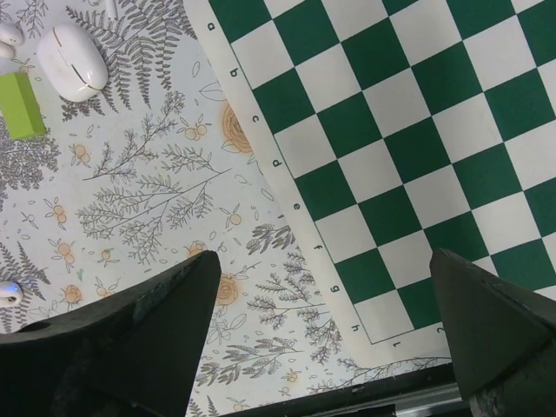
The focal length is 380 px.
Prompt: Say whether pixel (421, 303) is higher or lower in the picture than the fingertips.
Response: Lower

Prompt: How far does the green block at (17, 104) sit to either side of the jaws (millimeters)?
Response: 255 mm to the left

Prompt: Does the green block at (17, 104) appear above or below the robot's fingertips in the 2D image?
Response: Above

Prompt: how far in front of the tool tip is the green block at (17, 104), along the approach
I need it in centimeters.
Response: About 18.3 cm

